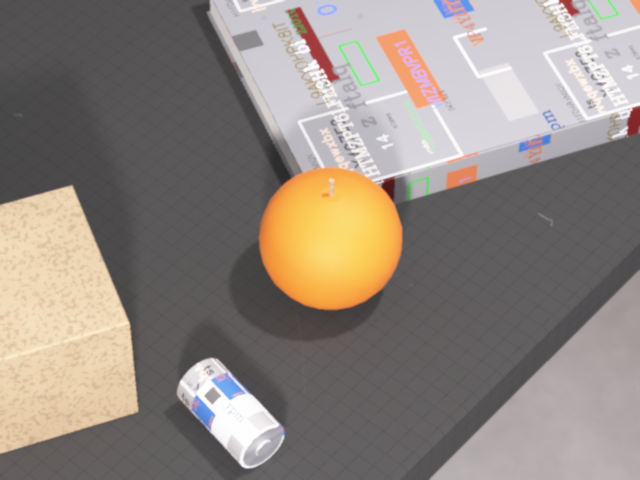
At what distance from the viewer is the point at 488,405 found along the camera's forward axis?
1053 mm

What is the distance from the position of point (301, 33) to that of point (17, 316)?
27.1cm

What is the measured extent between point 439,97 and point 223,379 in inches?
8.56

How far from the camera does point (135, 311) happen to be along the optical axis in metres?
1.071

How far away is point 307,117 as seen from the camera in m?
1.129

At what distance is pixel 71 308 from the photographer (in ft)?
3.225

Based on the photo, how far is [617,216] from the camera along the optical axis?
1114 mm

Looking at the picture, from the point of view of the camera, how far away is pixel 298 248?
1029 millimetres

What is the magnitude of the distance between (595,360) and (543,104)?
740 mm

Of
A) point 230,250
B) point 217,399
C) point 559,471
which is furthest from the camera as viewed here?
point 559,471

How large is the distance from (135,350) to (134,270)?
2.00 inches

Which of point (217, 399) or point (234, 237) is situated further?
point (234, 237)

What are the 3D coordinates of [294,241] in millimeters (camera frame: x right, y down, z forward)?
(-12, 1, 1030)

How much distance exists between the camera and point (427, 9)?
1.182 meters

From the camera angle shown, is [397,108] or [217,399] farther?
[397,108]

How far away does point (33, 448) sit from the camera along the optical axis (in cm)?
101.7

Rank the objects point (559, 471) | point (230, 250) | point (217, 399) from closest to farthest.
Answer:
point (217, 399), point (230, 250), point (559, 471)

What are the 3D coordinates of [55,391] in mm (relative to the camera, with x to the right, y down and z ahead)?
(-122, 70, 995)

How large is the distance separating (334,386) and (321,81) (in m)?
0.186

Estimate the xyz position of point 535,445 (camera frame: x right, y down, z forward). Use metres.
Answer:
(0.178, 0.170, 1.788)

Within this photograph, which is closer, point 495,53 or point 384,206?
point 384,206

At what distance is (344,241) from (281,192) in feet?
0.146

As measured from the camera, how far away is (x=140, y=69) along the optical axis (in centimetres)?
118.0
